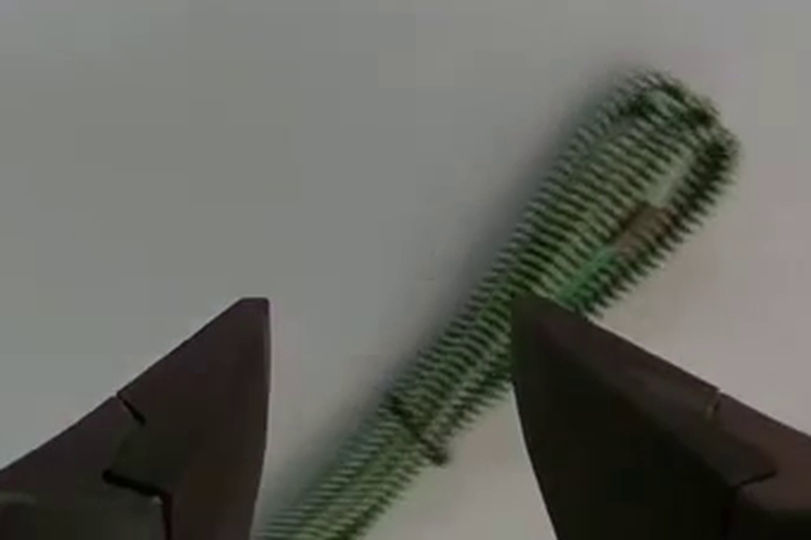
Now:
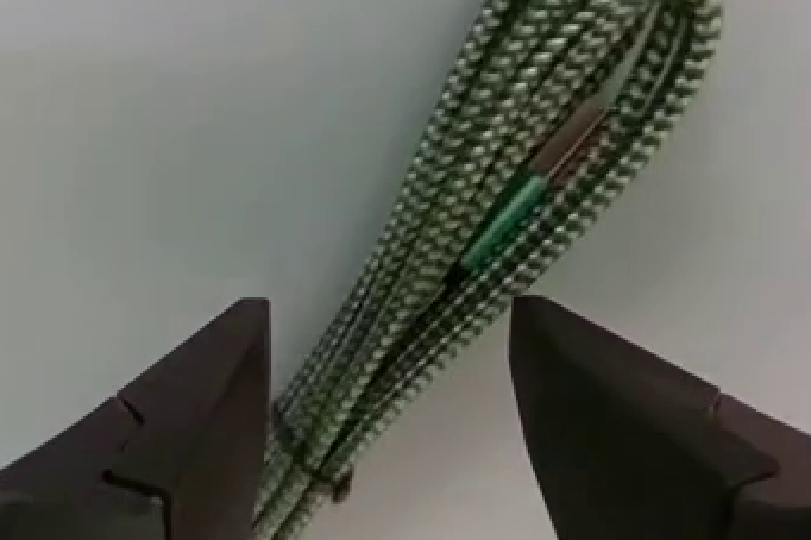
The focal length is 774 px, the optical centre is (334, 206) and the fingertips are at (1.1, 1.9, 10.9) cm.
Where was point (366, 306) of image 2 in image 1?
[479, 322]
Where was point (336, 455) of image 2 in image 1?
[446, 431]
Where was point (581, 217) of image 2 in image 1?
[637, 275]
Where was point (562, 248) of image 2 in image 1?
[625, 294]
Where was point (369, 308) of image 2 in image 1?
[482, 324]
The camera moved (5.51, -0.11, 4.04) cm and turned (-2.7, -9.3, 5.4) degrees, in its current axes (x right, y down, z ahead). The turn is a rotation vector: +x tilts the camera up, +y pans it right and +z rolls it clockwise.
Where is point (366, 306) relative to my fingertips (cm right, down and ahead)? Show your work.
Match in image 1: (479, 322)
Lens distortion: small
With the camera's turn undone = (479, 322) rotated by (2.7, 9.3, -5.4) degrees = (622, 269)
Shift in x = 622 - 366 = 256 px
Pixels from centre = 622 - 334 = 288 px
Depth = (focal length × move right - pixels from centre × move ahead) / shift = (774 × 5.51 - 288 × 4.04) / 256 = (4264.74 - 1163.52) / 256 = 3101.22 / 256 = 12.1 cm
Right of the camera = (x - centre x) × depth / focal length = (366 - 334) × 12.1 / 774 = 0.5 cm
Down from the camera = (y - centre y) × depth / focal length = (306 - 206) × 12.1 / 774 = 1.6 cm
From the fingertips = (right, down, depth) - fingertips = (0.5, 1.6, 12.1) - (1.1, 1.9, 10.9) = (-0.6, -0.3, 1.2) cm
Would the fingertips close on that exact spot? maybe
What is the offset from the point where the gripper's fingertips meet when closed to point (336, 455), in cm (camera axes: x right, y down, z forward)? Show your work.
Match in image 1: (446, 431)
Lens distortion: small
With the camera's turn undone = (446, 431) rotated by (2.7, 9.3, -5.4) degrees = (596, 382)
Shift in x = 596 - 336 = 260 px
Pixels from centre = 596 - 334 = 262 px
Depth = (focal length × move right - pixels from centre × move ahead) / shift = (774 × 5.51 - 262 × 4.04) / 260 = (4264.74 - 1058.48) / 260 = 3206.26 / 260 = 12.3 cm
Right of the camera = (x - centre x) × depth / focal length = (336 - 334) × 12.3 / 774 = 0.0 cm
Down from the camera = (y - centre y) × depth / focal length = (455 - 206) × 12.3 / 774 = 4.0 cm
From the fingertips = (right, down, depth) - fingertips = (0.0, 4.0, 12.3) - (1.1, 1.9, 10.9) = (-1.1, 2.1, 1.4) cm
Would the fingertips close on that exact spot? no
